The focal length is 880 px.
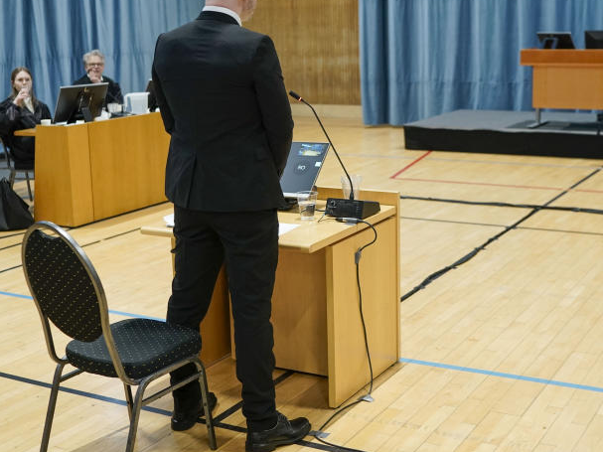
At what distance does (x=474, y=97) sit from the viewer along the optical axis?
449 inches

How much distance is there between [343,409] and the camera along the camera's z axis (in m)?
3.36

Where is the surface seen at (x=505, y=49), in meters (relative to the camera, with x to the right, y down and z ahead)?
(2.61, -2.26, 11.13)

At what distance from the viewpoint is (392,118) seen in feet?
38.7

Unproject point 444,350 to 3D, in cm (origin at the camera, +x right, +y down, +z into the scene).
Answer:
(64, 56, 394)

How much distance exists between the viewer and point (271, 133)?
2.81m

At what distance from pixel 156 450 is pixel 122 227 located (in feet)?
11.8

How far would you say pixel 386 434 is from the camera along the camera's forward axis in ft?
10.3

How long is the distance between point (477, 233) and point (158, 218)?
7.98 feet

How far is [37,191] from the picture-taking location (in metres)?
6.65

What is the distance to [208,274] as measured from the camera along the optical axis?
3050mm

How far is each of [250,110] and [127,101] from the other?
5683 millimetres

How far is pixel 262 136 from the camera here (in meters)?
2.83

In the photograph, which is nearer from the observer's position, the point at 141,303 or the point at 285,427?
the point at 285,427

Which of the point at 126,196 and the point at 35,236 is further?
the point at 126,196

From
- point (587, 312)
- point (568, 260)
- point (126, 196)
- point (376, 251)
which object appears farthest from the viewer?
point (126, 196)

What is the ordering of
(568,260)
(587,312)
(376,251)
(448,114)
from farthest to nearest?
(448,114) → (568,260) → (587,312) → (376,251)

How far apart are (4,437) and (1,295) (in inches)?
74.5

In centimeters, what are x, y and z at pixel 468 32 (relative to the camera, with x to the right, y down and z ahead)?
(219, -254, 1142)

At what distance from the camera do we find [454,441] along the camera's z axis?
3.08 meters

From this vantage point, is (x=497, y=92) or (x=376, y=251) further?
(x=497, y=92)

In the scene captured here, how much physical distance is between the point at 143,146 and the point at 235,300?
4.39 metres

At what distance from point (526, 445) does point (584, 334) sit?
120 cm
